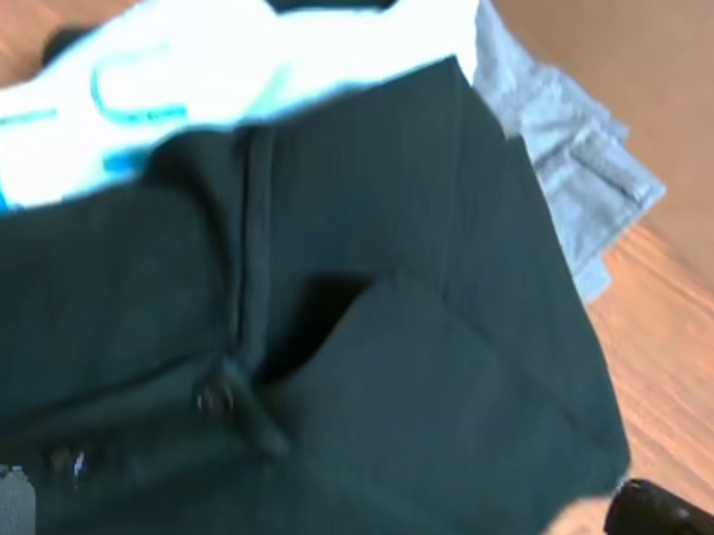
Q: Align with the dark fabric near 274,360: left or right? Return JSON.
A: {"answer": "left"}
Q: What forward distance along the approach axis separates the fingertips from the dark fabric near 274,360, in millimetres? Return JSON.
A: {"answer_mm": 79}
